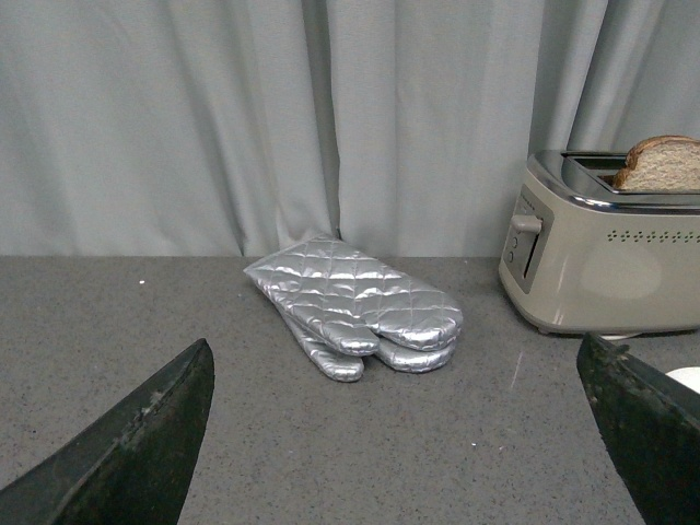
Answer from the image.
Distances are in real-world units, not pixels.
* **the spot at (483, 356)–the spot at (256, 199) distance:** 0.385 m
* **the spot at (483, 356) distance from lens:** 0.507 m
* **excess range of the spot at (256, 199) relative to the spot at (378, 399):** 0.197 m
